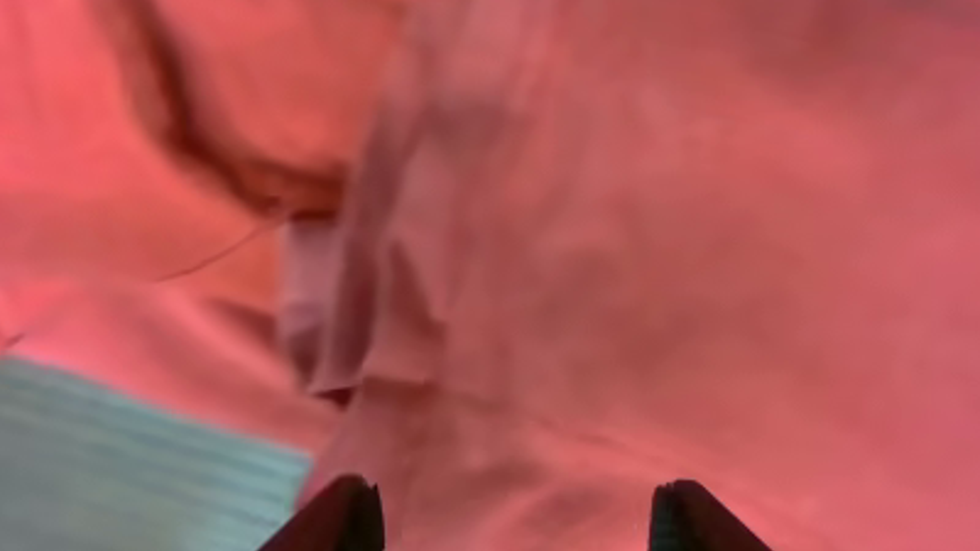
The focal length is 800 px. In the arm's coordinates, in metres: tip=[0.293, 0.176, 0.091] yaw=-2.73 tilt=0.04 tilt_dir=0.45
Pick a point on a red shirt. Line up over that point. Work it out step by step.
Red shirt: pixel (839, 233)
Spot straight below the gripper: (530, 215)
Offset right in the image ≈ 0.070 m
Offset up in the image ≈ -0.003 m
Image right, in the arm's axes = (cos(yaw), sin(yaw)) = (cos(-2.73), sin(-2.73)) = (-0.916, -0.400)
Image up, in the arm's axes = (-sin(yaw), cos(yaw)) = (0.400, -0.916)
Move = offset right × image right + offset up × image up = 0.070 × (-0.916, -0.400) + (-0.003) × (0.400, -0.916) = (-0.065, -0.025) m
Goal = tip + move = (0.293, 0.176) + (-0.065, -0.025) = (0.228, 0.151) m
Distance to move = √((-0.065)² + (-0.025)²) = 0.070 m
Already lined up (within 0.02 m)? 0.070 ≥ 0.02, so no
